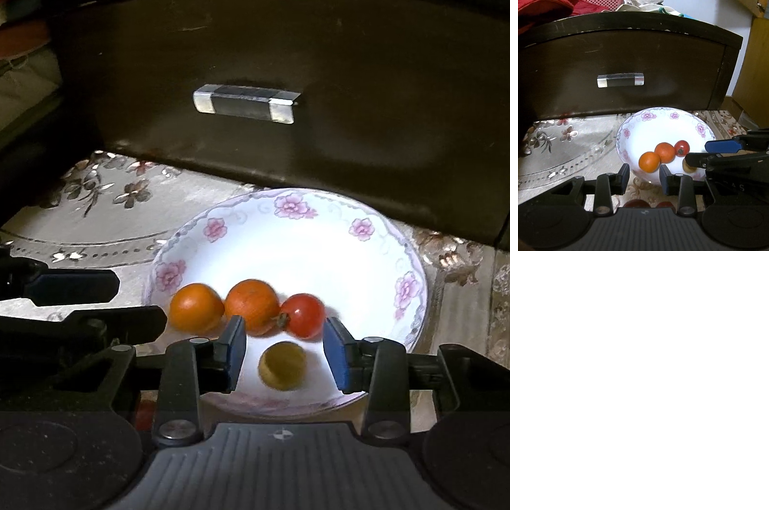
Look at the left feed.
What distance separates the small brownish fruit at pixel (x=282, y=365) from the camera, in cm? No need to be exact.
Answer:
19 centimetres.
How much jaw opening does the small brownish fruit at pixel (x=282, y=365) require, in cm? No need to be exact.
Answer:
3 centimetres.
